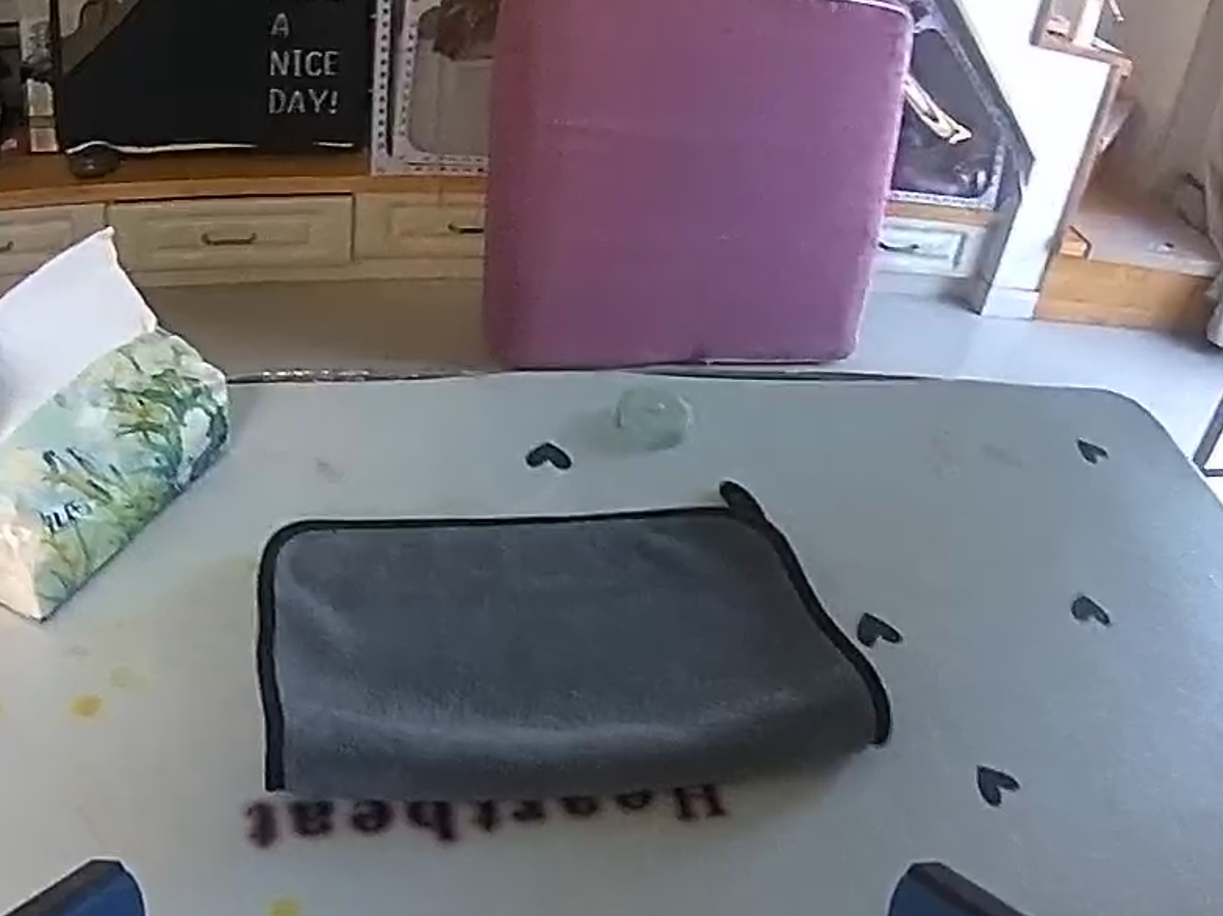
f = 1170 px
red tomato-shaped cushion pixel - not in frame
pink upright cushion in frame - yes
camera-to-tissue pack distance - 558 mm
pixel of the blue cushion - no blue cushion in view
the grey towel at (560, 644) len - 296 mm
small pale round lid visible - yes
